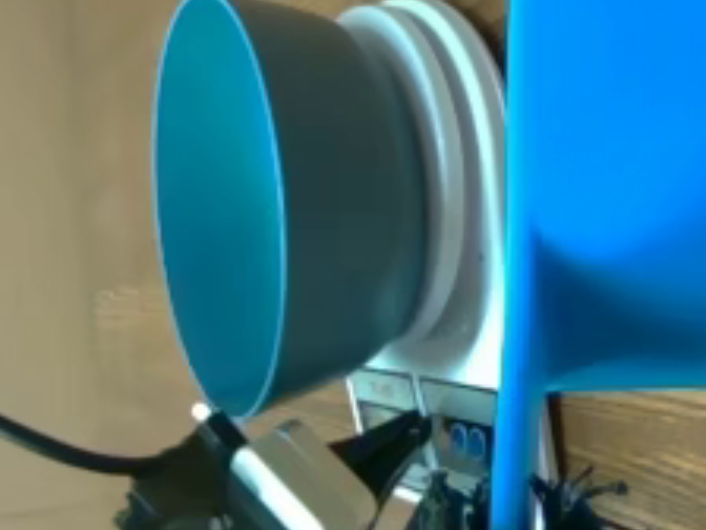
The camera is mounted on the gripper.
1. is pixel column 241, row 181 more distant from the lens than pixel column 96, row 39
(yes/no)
no
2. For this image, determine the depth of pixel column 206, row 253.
486 millimetres
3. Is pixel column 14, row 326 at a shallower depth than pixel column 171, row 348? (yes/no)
no
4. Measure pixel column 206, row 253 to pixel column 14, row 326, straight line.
745 millimetres
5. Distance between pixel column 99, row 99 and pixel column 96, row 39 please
61 millimetres
